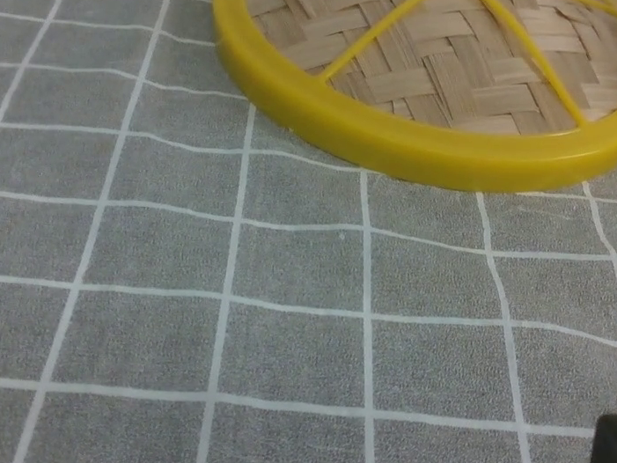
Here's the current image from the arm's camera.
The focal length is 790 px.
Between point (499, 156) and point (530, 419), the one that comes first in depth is point (530, 419).
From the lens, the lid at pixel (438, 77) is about 33.7 centimetres away.
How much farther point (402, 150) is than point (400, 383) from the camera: 6.6 centimetres.
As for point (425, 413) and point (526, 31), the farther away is point (526, 31).
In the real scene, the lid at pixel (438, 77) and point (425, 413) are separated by 15.5 centimetres, point to point.
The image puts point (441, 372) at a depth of 25.5 centimetres.
